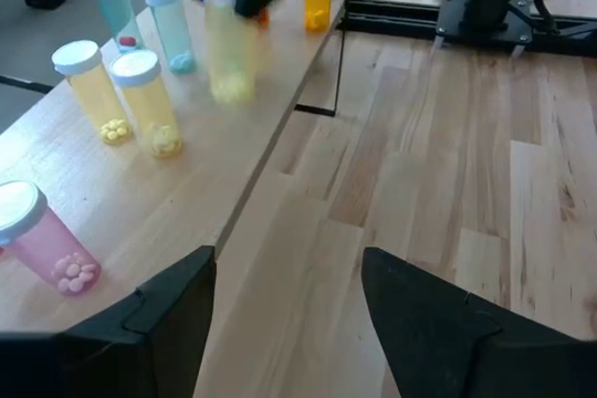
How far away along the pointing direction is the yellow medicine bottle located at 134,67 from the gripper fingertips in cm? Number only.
10.7
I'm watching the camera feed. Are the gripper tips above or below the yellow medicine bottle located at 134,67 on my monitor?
below
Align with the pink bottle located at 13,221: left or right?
left
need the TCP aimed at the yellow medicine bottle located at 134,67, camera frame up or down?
up
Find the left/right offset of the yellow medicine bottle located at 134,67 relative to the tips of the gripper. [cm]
left: 8.0
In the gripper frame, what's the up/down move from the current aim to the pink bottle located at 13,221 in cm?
up: 0.3
